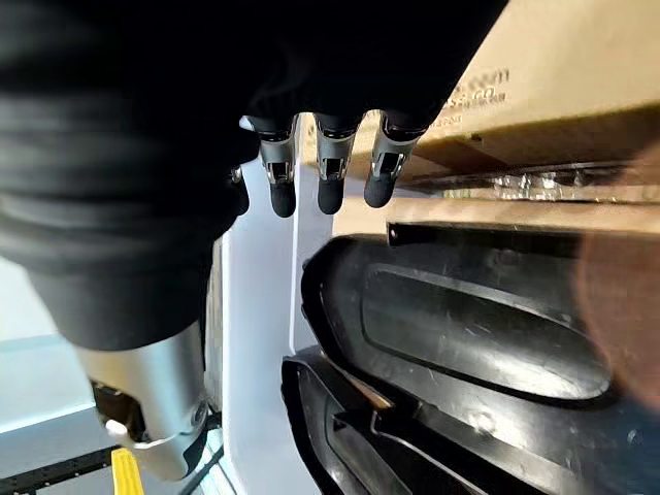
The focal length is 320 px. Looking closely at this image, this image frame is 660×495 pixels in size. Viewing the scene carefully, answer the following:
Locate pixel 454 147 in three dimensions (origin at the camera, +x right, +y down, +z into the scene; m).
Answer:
(0.082, -0.068, 0.192)

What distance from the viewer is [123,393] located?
70 millimetres

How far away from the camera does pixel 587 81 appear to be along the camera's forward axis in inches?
5.24

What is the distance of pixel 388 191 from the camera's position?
0.155m

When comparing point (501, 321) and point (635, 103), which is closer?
point (635, 103)

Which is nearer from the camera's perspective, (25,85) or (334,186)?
(25,85)

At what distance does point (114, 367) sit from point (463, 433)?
9.65 inches

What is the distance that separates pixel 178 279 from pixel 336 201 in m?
0.123

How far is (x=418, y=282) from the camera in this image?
256mm

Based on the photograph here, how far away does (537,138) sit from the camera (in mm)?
166

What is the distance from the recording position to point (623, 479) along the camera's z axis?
160mm

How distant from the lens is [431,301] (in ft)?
0.815

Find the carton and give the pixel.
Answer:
[579, 62]

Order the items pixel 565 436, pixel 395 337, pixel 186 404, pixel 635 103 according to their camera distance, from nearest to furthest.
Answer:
pixel 186 404 → pixel 635 103 → pixel 565 436 → pixel 395 337

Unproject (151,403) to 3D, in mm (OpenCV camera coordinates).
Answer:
(-36, 31, 73)

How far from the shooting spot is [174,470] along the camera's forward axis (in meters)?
0.088

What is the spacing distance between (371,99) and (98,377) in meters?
0.084
